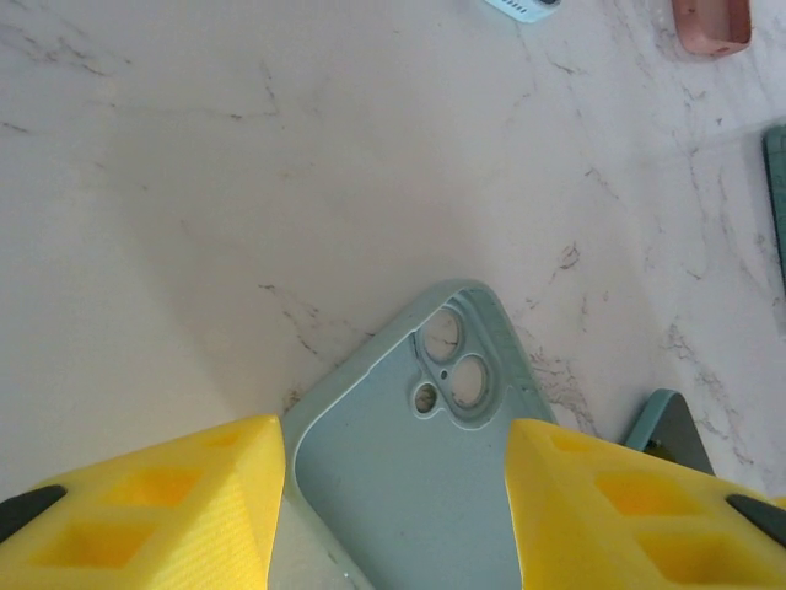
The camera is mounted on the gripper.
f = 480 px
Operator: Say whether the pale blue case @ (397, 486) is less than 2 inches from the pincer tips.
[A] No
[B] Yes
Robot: [B]
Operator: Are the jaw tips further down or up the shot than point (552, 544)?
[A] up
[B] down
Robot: [A]
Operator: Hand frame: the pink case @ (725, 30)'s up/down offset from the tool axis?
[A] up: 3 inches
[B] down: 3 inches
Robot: [A]
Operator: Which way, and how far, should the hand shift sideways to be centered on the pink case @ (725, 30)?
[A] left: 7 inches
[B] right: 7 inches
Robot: [B]
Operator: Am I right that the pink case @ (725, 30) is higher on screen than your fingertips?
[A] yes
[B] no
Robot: [A]
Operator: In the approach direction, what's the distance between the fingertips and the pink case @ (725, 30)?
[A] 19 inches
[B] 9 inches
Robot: [B]
